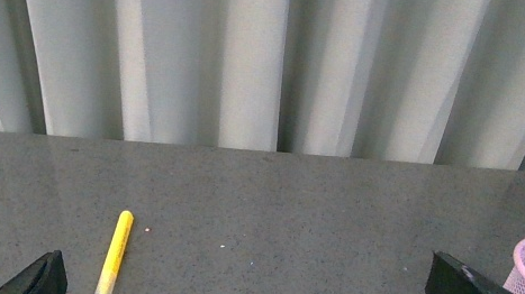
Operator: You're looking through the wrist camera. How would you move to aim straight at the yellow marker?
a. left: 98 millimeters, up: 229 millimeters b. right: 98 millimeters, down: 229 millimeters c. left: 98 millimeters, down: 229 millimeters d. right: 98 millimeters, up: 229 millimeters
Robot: c
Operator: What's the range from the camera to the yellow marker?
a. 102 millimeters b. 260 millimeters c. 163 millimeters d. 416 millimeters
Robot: d
